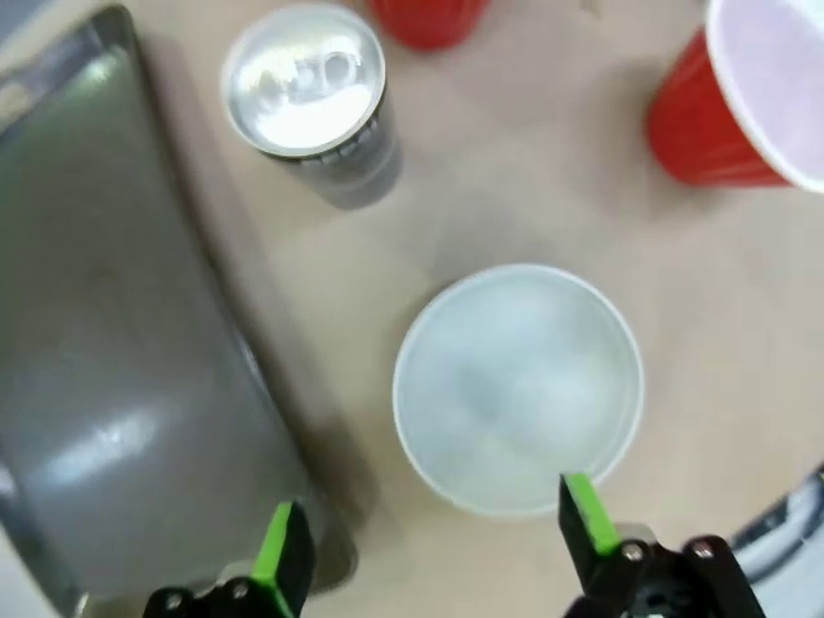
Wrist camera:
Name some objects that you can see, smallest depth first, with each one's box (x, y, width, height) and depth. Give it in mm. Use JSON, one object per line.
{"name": "silver soda can", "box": [221, 4, 179, 203], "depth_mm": 124}
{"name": "red plastic cup", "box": [646, 30, 143, 157], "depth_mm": 177}
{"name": "white bowl", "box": [393, 265, 251, 253], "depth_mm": 244}
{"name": "gray metal tray", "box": [0, 6, 341, 608], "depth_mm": 251}

